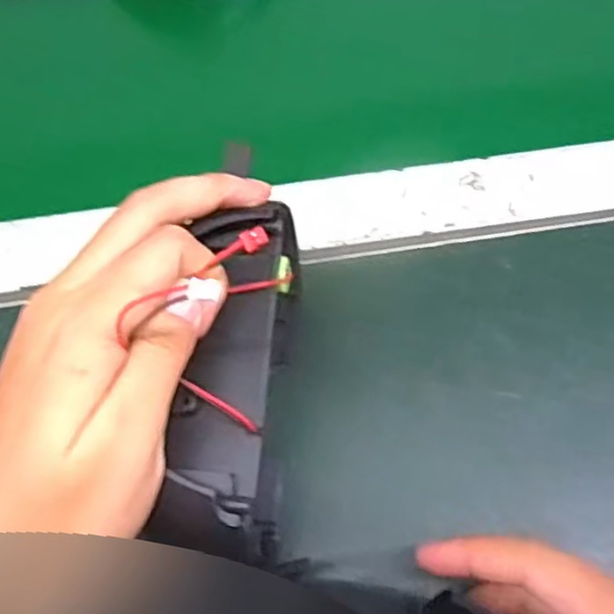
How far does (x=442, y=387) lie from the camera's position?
311mm

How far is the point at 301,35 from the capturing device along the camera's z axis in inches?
24.64

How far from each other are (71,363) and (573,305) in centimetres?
22.2

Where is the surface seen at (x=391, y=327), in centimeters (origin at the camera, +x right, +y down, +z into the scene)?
(4.0, 0.9, 32.3)

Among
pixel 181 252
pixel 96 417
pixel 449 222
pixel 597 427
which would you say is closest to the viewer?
pixel 96 417

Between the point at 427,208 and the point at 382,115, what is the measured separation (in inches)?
14.63

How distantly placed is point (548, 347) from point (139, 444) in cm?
19.0

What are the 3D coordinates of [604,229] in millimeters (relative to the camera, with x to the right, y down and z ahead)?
(145, -38, 331)

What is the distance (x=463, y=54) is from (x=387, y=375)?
0.431 m

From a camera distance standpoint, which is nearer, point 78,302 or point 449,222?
point 78,302

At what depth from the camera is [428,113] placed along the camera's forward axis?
2.187ft

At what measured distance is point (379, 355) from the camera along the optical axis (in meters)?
0.318

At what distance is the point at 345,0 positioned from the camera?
60.1cm

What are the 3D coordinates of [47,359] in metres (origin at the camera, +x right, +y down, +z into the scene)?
(-0.073, 0.014, 0.206)

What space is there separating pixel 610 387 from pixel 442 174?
0.127 m

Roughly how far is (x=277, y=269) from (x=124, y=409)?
86 millimetres

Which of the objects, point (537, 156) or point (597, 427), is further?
point (537, 156)

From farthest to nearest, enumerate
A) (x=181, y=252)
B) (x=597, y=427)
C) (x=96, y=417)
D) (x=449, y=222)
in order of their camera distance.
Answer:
(x=449, y=222) > (x=597, y=427) > (x=181, y=252) > (x=96, y=417)

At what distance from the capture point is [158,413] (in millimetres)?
211

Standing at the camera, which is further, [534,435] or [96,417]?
[534,435]

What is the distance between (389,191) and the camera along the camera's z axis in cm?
34.5

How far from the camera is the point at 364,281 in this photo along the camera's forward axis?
33.0 centimetres

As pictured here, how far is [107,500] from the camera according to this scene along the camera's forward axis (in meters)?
0.203
